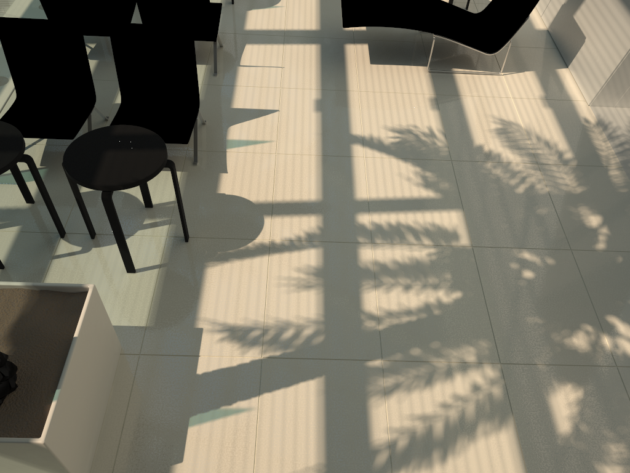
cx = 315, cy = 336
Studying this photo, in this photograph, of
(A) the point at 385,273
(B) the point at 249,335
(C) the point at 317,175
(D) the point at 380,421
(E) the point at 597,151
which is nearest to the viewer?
(D) the point at 380,421

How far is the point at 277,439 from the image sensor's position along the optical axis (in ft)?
10.8

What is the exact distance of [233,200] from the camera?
4.57 meters

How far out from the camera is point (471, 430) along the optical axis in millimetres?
3393

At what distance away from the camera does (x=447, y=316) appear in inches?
155

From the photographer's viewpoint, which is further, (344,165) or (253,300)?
(344,165)

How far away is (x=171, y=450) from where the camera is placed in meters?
3.22

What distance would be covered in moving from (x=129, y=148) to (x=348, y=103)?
8.86 feet

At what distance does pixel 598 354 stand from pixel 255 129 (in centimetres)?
363

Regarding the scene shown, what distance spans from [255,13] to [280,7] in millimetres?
355

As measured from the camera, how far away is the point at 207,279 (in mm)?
4030

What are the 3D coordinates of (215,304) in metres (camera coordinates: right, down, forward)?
(-0.72, -0.23, 3.89)

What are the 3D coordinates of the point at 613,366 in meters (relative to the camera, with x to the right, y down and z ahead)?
(2.08, 0.21, 3.74)

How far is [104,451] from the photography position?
3202mm

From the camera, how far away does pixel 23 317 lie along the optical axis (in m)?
2.99

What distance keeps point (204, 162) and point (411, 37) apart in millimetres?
3329

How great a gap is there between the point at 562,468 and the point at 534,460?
0.17 meters

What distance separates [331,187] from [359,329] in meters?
1.56

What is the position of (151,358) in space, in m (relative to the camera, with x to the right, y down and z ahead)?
(-1.10, 0.15, 3.60)

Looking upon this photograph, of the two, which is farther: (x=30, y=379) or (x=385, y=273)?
(x=385, y=273)

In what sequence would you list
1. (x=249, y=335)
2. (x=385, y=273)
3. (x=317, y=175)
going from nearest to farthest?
(x=249, y=335), (x=385, y=273), (x=317, y=175)

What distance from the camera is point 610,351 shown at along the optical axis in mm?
3813

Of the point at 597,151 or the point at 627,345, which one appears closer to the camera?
the point at 627,345
